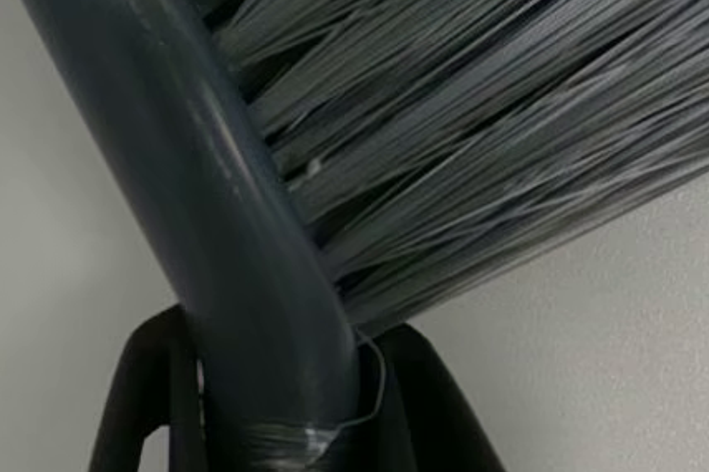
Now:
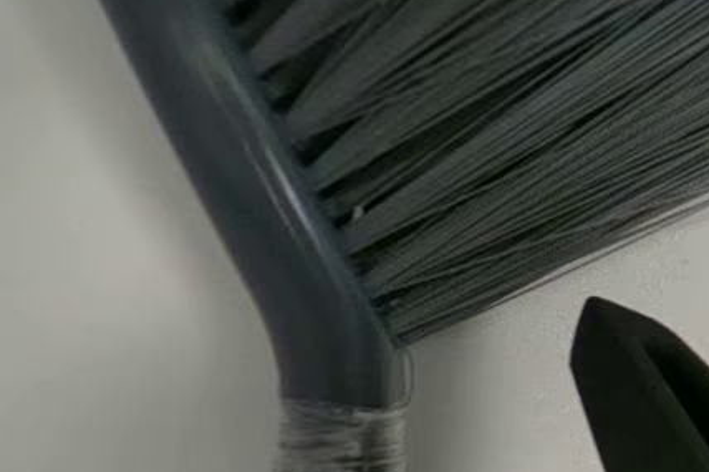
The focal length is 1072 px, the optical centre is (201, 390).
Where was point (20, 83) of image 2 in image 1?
out of view
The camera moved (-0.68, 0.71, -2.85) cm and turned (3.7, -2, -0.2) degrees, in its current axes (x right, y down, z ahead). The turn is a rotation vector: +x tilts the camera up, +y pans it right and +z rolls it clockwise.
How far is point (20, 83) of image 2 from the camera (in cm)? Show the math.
Match in image 1: out of view, so can't triangulate
Depth ≈ 19.0 cm
